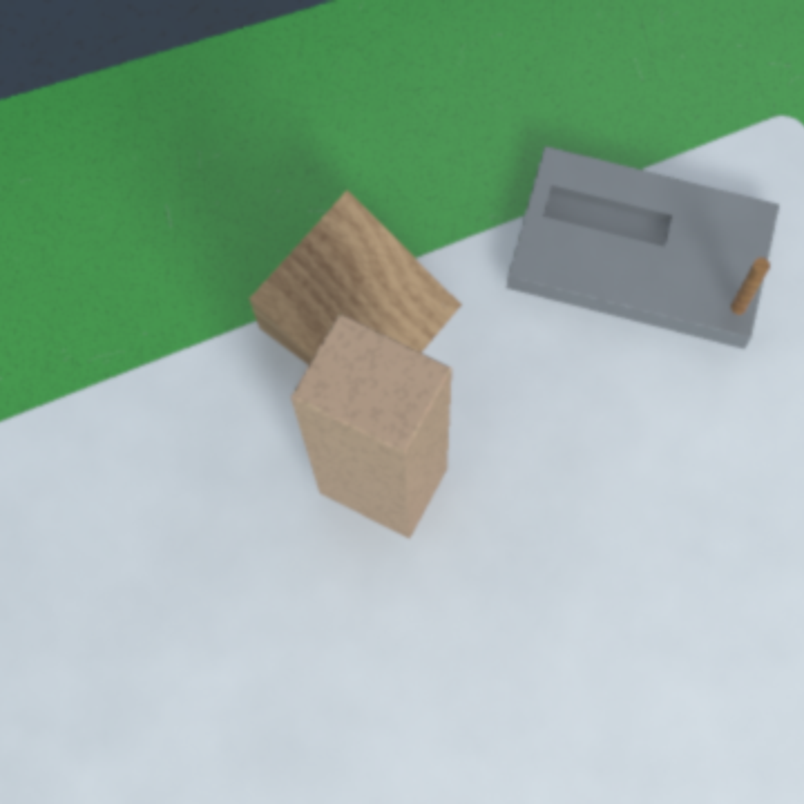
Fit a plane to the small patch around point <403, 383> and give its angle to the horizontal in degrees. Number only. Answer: 0
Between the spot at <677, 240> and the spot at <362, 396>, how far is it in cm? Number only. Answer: 21
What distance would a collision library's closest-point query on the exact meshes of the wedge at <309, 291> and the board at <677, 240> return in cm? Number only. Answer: 2
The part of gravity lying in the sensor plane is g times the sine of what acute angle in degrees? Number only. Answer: 19
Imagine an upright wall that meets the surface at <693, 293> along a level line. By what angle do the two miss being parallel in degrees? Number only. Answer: 90
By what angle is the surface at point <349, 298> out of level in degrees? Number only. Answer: 27
